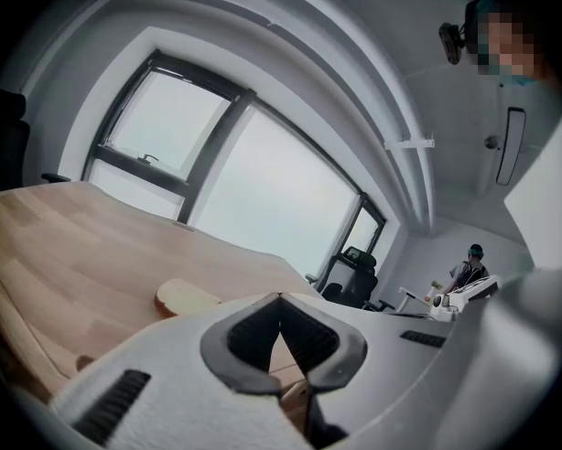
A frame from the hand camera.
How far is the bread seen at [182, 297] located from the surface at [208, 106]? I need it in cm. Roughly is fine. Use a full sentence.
The real-world distance between the bread seen at [182, 297] and the surface at [208, 106] is approximately 122 centimeters.
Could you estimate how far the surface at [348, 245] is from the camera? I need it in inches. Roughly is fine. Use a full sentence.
Measured from the camera, the surface at [348, 245] is 75 inches away.
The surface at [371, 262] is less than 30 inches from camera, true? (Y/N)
N
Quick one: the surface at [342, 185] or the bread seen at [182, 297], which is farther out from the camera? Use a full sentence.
Out of the bread seen at [182, 297] and the surface at [342, 185], the one further from the camera is the surface at [342, 185].
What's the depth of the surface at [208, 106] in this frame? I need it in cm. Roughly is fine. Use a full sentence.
The surface at [208, 106] appears at a camera distance of 77 centimeters.
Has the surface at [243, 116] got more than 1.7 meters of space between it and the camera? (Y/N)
N
